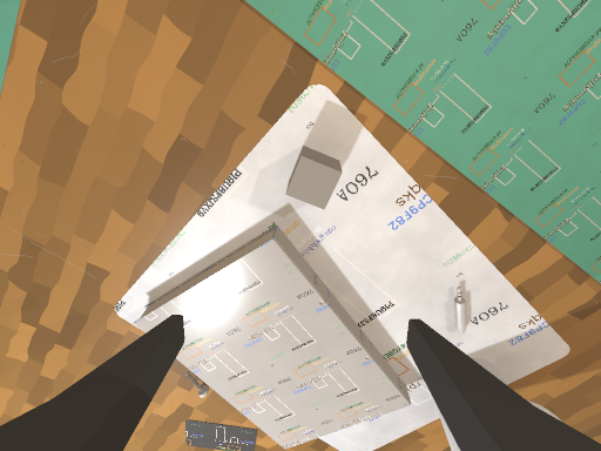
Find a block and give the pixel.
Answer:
[313,177]

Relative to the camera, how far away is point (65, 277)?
0.929ft

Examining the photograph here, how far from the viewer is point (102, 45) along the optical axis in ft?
0.646

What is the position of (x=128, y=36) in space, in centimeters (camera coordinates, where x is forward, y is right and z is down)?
(19.4, -10.6, -11.6)

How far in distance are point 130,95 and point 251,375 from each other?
25.4 cm

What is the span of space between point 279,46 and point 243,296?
0.597 feet

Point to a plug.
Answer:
(460, 311)

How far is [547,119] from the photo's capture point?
87.8 centimetres

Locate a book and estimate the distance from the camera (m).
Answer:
[278, 343], 0.279 m

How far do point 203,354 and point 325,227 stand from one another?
6.47 inches

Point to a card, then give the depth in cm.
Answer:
[220, 436], 38.5 cm

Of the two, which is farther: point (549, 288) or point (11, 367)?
point (11, 367)

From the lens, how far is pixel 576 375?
1.023 feet

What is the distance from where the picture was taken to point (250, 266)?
9.53 inches

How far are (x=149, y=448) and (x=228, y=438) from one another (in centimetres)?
11.0

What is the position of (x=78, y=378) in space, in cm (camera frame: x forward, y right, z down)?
(34.7, -24.5, 16.9)

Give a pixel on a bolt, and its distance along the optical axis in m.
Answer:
[197,384], 0.332 m

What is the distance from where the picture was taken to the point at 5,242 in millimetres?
268

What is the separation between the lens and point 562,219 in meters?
1.012

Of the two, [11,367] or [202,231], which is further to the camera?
[11,367]

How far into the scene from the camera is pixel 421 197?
0.234 metres

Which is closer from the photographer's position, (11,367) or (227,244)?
(227,244)
